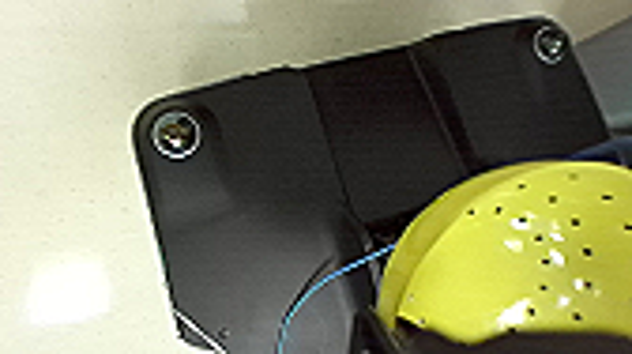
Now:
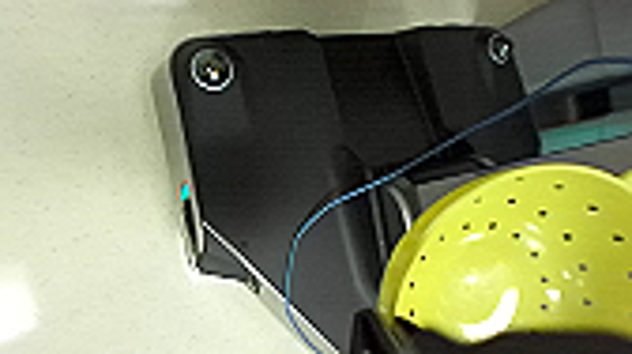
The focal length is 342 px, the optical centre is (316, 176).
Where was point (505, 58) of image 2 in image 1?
[560, 55]
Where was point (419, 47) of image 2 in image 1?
[437, 59]
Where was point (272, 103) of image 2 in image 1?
[250, 160]
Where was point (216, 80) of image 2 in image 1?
[178, 148]
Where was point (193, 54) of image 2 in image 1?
[156, 119]
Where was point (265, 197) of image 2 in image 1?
[245, 275]
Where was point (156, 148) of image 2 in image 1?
hidden
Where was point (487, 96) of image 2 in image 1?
[536, 108]
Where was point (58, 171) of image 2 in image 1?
[76, 231]
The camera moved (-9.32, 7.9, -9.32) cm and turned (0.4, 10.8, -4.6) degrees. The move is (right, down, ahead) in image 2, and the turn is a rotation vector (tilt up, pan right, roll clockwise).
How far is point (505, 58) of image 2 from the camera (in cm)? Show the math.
In image 1: (560, 55)
Lens distortion: small
With the camera's turn undone = (560, 55) rotated by (-0.4, -10.8, 4.6) degrees = (480, 86)
Disparity in y = 86 − 58 = 28 px
Pixels from centre = 86 − 176 = -90 px
Depth = (focal length × move down − pixels from centre × move ahead) / disparity = (342 × 7.9 − (-90) × (-9.32)) / 28 = (2701.8 − 838.8) / 28 = 1863 / 28 = 66.5 cm
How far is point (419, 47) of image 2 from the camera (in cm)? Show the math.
In image 1: (437, 59)
Lens distortion: small
With the camera's turn undone = (437, 59) rotated by (-0.4, -10.8, 4.6) degrees = (376, 74)
Disparity in x = 376 − 419 = -43 px
Pixels from centre = 376 − 316 = 60 px
Depth = (focal length × move right − pixels from centre × move ahead) / disparity = (342 × (-9.32) − 60 × (-9.32)) / (-43) = (-3187.44 − (-559.2)) / (-43) = -2628.24 / (-43) = 61.1 cm
